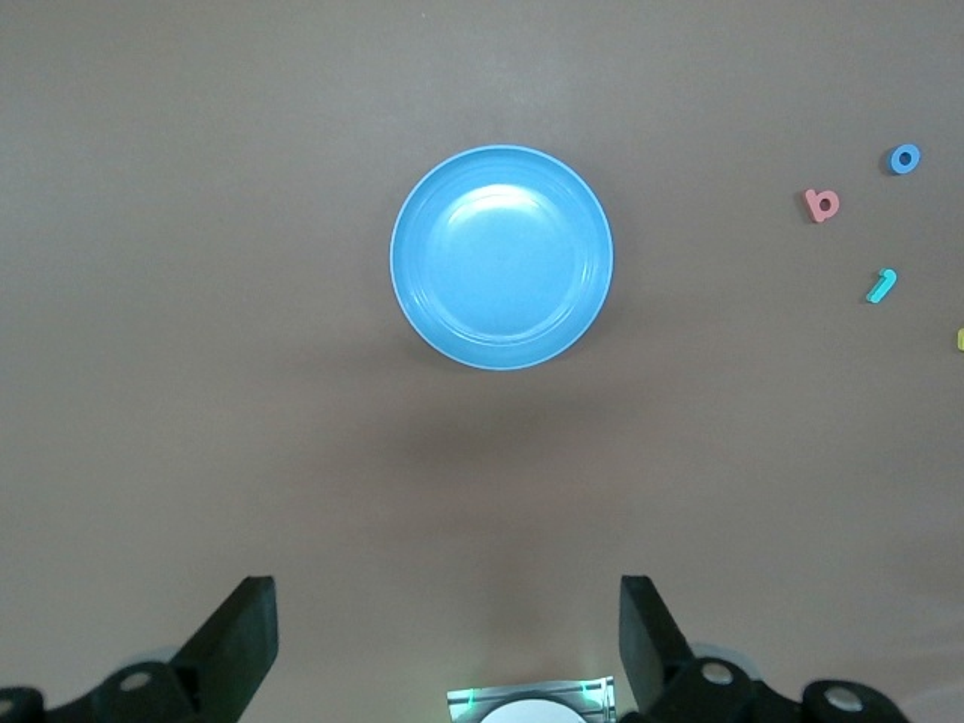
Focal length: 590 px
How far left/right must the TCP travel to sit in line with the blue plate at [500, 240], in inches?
0.9in to the right.
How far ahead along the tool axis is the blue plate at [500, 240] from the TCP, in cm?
38.0cm.
